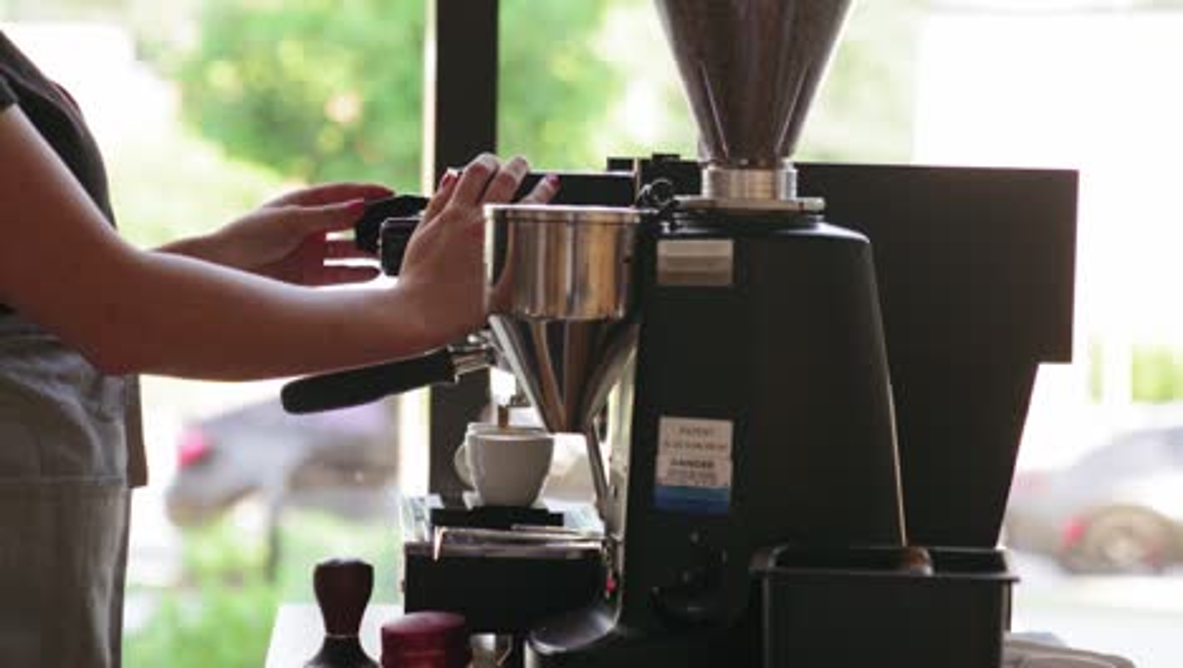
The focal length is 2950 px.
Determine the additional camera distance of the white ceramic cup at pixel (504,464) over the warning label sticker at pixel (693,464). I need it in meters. ~0.38 meters
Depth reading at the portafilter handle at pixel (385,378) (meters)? ~2.28 meters
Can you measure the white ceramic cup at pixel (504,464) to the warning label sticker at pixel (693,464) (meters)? ~0.40 meters
